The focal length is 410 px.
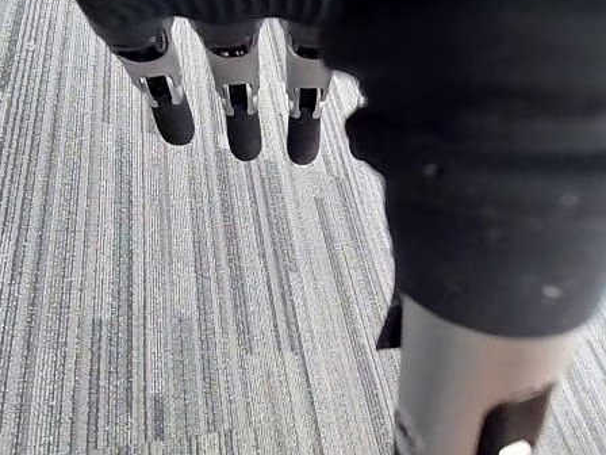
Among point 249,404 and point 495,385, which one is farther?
point 249,404

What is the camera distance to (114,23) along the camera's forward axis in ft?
0.247

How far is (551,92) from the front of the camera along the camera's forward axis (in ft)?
0.142

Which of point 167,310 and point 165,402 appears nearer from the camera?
point 165,402

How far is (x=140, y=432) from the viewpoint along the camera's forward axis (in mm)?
462

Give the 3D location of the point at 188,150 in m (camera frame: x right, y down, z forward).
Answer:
(-0.200, -0.134, 0.711)

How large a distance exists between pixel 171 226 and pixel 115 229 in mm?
79

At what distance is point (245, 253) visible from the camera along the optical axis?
26.37 inches

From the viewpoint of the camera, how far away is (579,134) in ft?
0.144

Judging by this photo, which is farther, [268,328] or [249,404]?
[268,328]

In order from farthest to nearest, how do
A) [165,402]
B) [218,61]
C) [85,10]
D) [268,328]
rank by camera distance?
1. [268,328]
2. [165,402]
3. [218,61]
4. [85,10]

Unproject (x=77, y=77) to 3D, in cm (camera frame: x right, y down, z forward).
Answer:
(-36.3, -24.1, 65.4)

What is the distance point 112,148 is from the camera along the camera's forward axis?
2.058ft

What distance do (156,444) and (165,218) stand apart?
307 millimetres

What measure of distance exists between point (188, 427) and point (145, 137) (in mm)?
447

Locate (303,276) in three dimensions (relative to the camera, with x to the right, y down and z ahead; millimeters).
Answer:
(1, 86, 716)

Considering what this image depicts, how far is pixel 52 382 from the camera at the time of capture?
43.9 cm

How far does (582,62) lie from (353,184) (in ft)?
2.965

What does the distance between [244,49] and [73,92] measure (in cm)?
63.8

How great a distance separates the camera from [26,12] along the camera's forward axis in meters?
0.659

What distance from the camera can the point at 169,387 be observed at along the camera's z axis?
1.649 feet

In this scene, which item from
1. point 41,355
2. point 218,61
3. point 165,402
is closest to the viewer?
point 218,61

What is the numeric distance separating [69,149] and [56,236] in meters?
0.143
